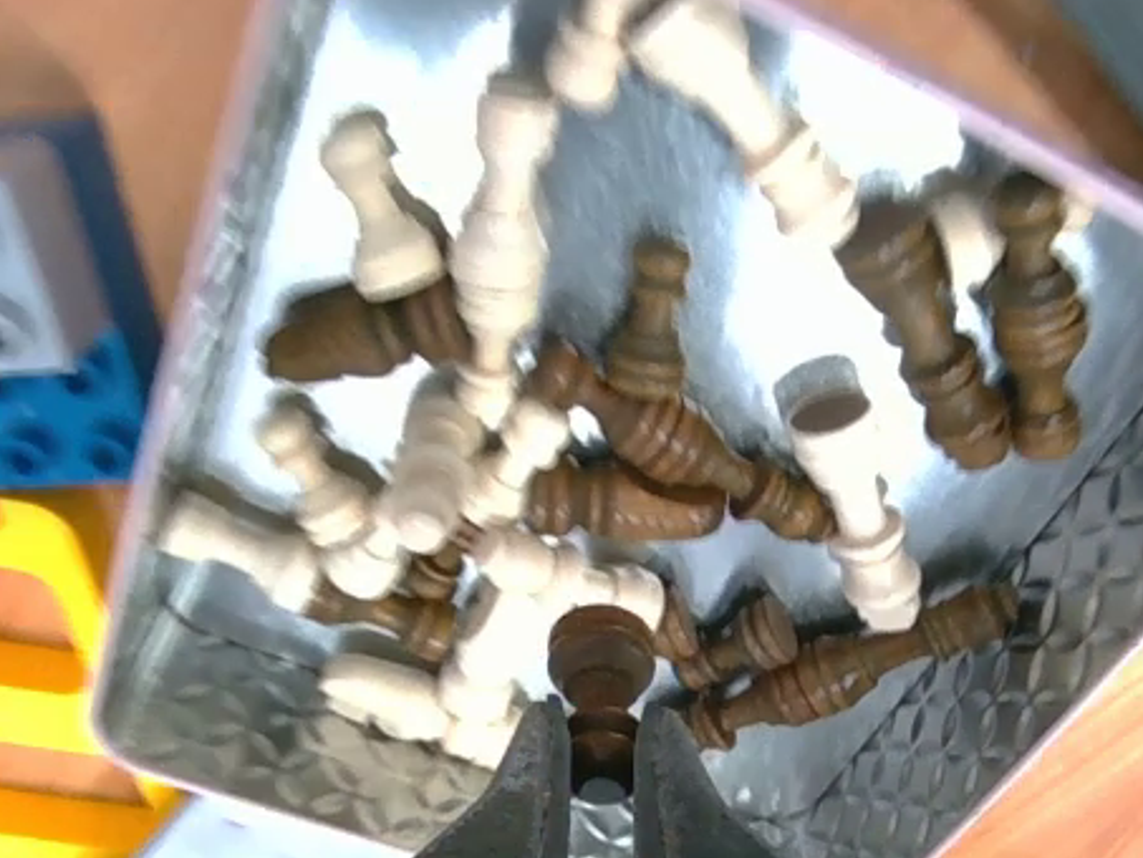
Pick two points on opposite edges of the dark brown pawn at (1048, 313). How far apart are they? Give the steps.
Real size ≈ 1.5 cm
Opposite edges: (993, 323), (1083, 308)
Size in the image = √((1083 − 993)² + (323 − 308)²) = 91 px
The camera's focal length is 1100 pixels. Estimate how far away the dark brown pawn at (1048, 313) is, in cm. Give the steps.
Distance from the camera = focal length × real size / size in the image = 1100 × 1.5 / 91 = 18.1 cm
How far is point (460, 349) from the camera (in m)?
0.20
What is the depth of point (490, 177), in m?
0.18
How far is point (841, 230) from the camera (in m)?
0.18
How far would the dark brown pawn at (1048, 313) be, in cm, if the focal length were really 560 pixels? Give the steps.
Distance from the camera = focal length × real size / size in the image = 560 × 1.5 / 91 = 9.2 cm
